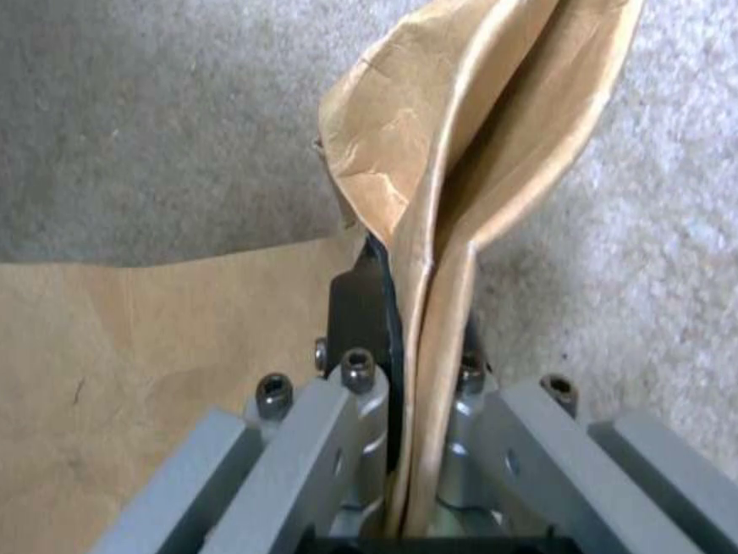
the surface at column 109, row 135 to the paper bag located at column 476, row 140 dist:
192 millimeters
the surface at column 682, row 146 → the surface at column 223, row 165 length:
200 millimeters
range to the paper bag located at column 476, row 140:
113 millimeters
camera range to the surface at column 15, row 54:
232 millimeters
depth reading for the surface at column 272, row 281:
177 millimeters
